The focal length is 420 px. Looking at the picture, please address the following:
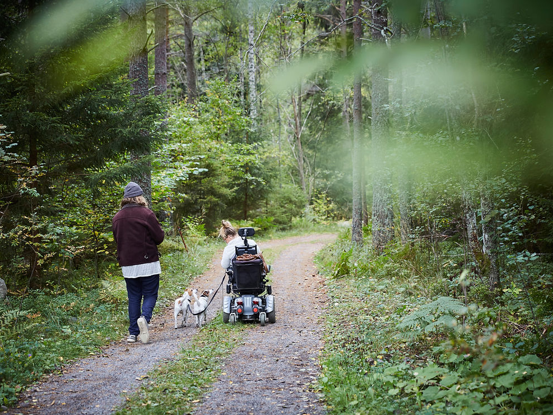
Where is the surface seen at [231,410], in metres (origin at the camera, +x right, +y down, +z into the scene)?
(-0.39, 1.78, 3.69)

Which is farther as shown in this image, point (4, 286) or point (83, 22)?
point (83, 22)

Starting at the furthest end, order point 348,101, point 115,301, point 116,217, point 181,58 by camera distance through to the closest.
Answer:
point 181,58
point 348,101
point 115,301
point 116,217

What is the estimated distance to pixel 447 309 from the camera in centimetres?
478

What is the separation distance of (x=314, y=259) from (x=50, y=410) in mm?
11297

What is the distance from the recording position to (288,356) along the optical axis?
5275mm

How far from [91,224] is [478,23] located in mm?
7891

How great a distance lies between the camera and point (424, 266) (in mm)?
8530

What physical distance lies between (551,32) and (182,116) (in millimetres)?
13656

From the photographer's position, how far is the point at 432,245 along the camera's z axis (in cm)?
801

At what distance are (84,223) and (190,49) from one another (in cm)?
1582

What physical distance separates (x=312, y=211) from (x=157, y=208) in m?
16.7

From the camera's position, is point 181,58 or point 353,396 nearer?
point 353,396

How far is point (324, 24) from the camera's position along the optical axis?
63.0 ft

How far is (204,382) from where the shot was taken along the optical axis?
14.2 ft

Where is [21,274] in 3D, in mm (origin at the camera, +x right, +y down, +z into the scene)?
(-4908, 1289, 8008)

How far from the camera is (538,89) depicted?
7424 mm

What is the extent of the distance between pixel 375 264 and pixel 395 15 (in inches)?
281

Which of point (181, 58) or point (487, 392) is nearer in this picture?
point (487, 392)

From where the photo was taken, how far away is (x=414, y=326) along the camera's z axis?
16.6 feet

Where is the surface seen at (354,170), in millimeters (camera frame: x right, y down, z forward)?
(2842, -1353, 15451)

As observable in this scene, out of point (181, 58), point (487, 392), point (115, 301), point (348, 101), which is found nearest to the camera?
point (487, 392)

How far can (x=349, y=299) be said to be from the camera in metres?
8.13
